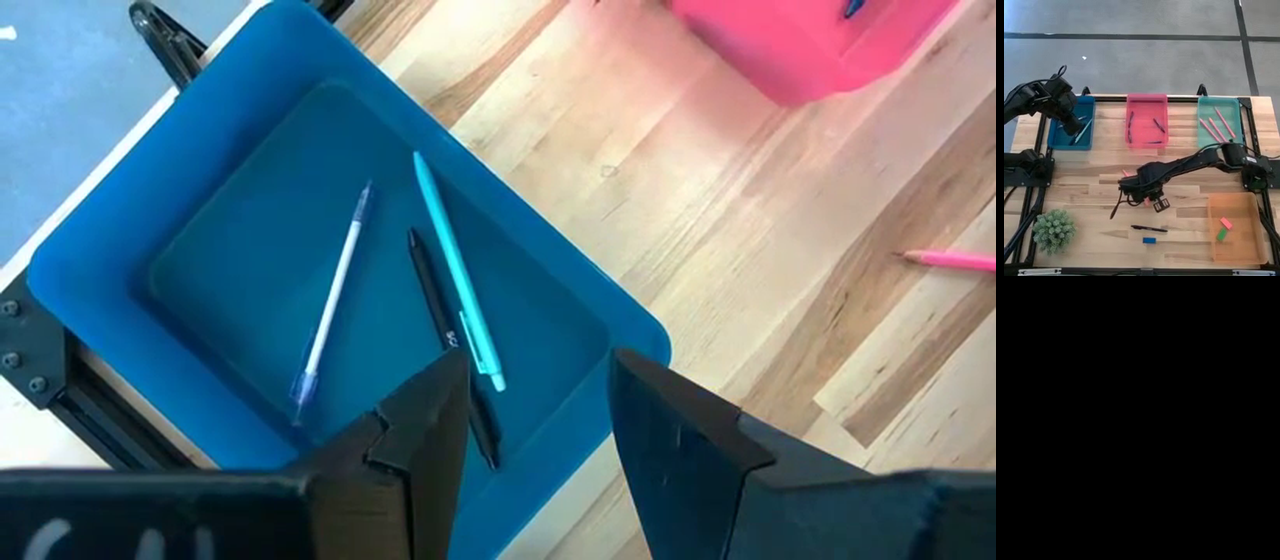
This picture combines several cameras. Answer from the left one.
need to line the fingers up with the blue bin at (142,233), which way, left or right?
left

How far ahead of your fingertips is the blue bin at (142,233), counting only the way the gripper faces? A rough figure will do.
17 cm

